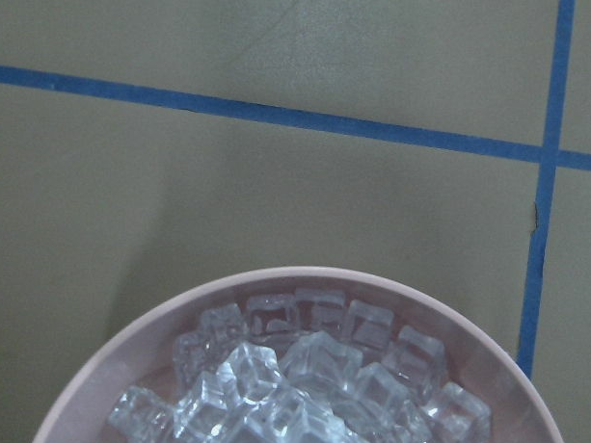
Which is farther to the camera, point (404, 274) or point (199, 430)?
point (404, 274)

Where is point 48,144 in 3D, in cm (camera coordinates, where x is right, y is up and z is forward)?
(-13.9, 4.3, 25.1)

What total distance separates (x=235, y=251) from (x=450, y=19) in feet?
0.61

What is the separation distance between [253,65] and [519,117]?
0.16m

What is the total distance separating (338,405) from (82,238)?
165 mm

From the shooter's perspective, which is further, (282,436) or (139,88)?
(139,88)

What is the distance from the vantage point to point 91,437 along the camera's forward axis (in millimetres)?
189

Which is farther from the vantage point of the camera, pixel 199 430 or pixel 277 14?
pixel 277 14

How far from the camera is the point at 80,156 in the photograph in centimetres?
25.1

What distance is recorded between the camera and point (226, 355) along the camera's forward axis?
203mm

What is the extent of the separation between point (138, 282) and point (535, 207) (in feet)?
0.77

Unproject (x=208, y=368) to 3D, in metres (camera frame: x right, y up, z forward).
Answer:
(-0.040, -0.067, 0.203)

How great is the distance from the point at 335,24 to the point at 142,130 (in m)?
0.13

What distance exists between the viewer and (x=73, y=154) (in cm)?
25.1

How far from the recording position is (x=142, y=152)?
0.830 feet

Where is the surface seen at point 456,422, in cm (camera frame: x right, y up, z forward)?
(7.3, -9.1, 20.1)

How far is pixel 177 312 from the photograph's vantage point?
6.59 inches

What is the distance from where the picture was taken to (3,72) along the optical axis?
251 millimetres

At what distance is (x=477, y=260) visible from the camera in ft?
0.85

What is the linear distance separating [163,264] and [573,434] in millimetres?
258

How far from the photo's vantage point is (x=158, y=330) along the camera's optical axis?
0.18 meters
